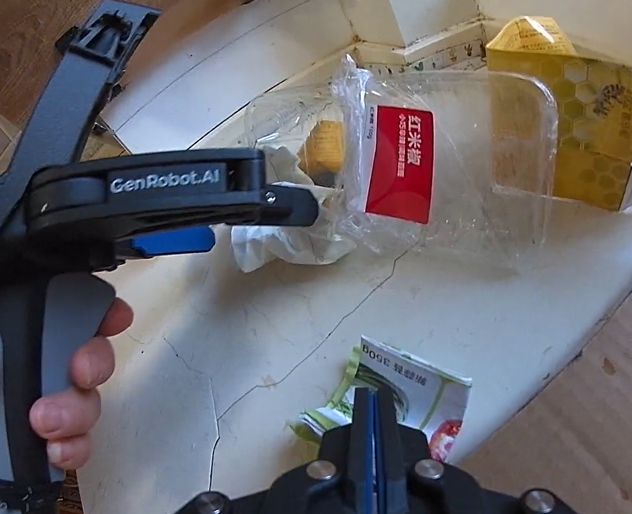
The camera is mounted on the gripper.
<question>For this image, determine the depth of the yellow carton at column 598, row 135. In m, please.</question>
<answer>roughly 0.124 m</answer>
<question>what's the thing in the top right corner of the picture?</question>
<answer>a yellow box with a honeycomb pattern</answer>
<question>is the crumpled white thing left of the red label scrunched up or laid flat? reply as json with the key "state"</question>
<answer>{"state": "scrunched up"}</answer>
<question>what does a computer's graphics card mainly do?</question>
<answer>it mainly handles drawing the images and video that show up on the screen.</answer>
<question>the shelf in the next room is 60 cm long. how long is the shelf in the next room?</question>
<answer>the shelf in the next room is 60 cm long.</answer>
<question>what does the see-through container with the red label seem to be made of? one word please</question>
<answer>plastic</answer>
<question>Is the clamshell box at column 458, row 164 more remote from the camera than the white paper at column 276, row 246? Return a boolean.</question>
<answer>false</answer>
